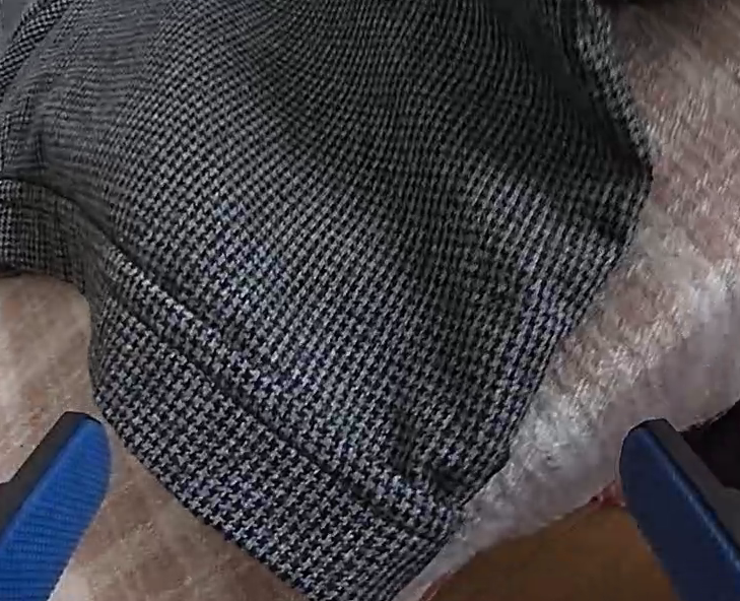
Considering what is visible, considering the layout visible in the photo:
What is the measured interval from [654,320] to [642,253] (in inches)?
0.61

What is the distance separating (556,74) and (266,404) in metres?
0.09

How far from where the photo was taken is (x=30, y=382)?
0.607ft

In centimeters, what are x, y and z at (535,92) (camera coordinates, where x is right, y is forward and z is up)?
(3.8, 13.3, 4.6)

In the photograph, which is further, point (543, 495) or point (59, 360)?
point (59, 360)

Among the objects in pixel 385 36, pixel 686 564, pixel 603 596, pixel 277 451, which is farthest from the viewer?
pixel 603 596

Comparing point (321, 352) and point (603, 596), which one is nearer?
point (321, 352)

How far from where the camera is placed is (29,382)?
185mm

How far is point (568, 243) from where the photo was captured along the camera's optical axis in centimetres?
12.5

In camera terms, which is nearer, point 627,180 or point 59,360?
point 627,180

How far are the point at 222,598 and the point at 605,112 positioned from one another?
0.475ft

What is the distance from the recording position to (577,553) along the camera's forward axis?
0.45m

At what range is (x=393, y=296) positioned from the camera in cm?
12.9

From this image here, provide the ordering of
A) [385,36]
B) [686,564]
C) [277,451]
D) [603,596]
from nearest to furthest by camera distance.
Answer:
[686,564] < [277,451] < [385,36] < [603,596]

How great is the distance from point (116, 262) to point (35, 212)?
7.4cm

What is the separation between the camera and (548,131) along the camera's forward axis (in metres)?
0.13

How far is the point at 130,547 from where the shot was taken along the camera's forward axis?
156 millimetres

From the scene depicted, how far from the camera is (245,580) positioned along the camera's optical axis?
0.469 feet

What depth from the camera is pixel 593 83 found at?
0.389 ft

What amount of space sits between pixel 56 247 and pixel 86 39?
0.226 feet

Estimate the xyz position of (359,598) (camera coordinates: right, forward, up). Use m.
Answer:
(-0.002, 0.115, -0.059)

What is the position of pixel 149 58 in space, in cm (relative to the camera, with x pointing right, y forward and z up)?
(-6.0, 15.2, 6.4)

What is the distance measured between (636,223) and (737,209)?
2.7 cm
